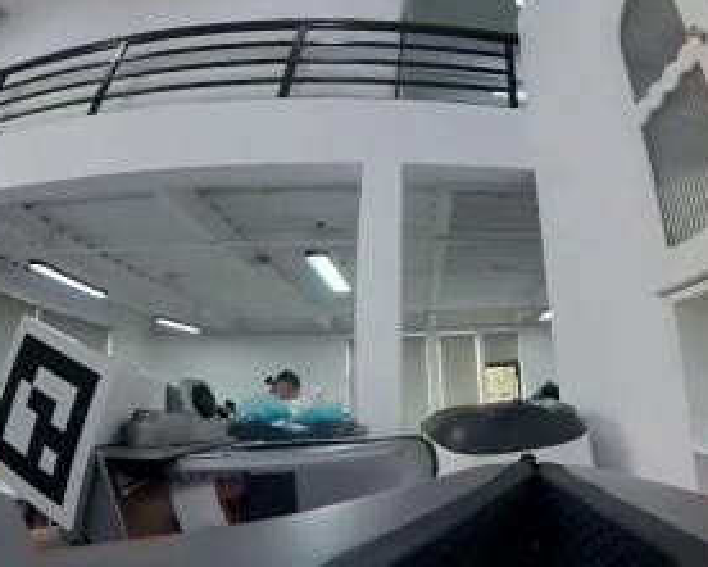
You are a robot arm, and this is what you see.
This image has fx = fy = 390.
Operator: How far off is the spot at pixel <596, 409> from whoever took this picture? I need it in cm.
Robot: roughly 123.1 cm
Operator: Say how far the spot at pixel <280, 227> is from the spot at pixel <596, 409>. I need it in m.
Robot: roughly 3.101 m
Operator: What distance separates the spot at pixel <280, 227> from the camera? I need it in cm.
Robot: roughly 373.6 cm
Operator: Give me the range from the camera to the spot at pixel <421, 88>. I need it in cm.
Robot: roughly 259.6 cm
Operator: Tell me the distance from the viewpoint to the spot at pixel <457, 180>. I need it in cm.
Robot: roughly 229.5 cm
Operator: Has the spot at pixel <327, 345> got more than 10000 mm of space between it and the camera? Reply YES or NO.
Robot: NO
